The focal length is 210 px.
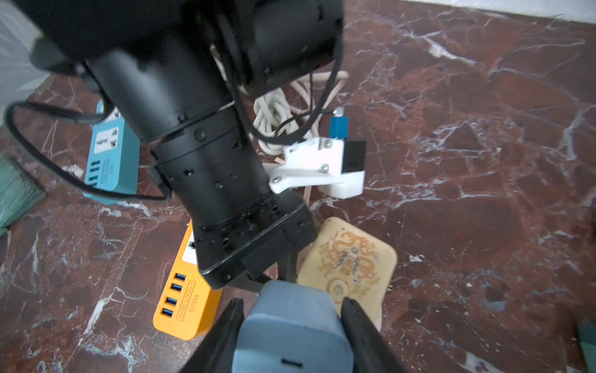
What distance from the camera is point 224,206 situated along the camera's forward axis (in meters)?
0.121

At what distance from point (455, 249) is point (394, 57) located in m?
0.269

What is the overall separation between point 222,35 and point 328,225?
12.9 cm

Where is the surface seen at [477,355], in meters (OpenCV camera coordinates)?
(0.170, 0.142, 0.190)

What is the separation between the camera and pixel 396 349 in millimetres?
199

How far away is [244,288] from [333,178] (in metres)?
0.100

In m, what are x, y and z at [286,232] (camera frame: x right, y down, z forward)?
(-0.003, 0.023, 0.116)

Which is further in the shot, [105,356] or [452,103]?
[452,103]

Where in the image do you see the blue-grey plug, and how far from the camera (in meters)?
(291, 332), 0.074 meters

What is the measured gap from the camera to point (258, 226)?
11.6cm

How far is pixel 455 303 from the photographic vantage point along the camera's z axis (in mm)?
206

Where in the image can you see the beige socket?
[350,258]

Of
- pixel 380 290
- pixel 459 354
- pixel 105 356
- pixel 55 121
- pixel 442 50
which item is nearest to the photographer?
pixel 380 290

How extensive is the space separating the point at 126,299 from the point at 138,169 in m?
0.164

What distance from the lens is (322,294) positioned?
0.101 meters

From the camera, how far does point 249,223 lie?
0.396 feet

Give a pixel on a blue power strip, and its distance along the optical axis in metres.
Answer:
(111, 162), 0.281 metres

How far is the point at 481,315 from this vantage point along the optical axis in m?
0.200

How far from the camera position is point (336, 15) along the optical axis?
112 millimetres

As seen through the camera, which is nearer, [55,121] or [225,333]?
[225,333]
